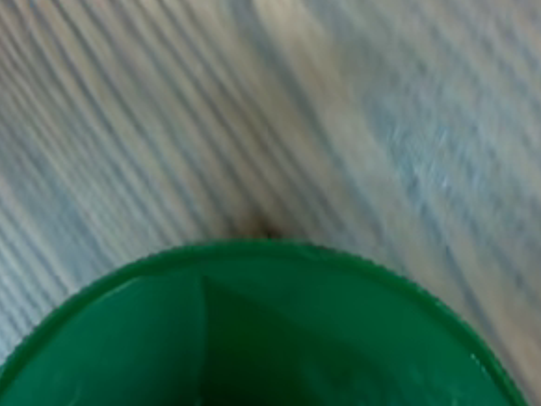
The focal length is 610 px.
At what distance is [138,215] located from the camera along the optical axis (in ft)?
0.476

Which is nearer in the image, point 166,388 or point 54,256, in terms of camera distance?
point 166,388

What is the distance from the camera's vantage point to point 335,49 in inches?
5.61

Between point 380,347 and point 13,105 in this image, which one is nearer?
point 380,347

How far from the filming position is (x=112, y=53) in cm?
14.3

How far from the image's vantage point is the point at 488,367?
0.061m

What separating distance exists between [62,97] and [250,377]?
0.104 meters

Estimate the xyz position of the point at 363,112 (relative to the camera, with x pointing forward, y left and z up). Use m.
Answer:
(0.143, -0.022, 0.021)

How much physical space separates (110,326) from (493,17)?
0.120 metres

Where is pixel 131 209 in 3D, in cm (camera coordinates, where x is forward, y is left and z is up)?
(14.5, 3.4, -0.2)

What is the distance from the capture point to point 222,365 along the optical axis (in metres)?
0.061

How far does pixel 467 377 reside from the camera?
0.200ft

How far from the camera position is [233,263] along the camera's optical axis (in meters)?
0.062

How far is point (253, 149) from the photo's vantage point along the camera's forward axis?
144mm

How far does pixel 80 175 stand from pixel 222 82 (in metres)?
0.041

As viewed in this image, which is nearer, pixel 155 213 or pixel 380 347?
pixel 380 347

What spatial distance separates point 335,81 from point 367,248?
4.0 centimetres

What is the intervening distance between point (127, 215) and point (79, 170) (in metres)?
0.016

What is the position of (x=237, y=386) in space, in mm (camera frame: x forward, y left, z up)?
(61, 3, -19)

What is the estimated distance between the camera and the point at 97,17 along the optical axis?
14.2 cm

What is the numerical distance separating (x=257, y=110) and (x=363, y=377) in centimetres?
9.2
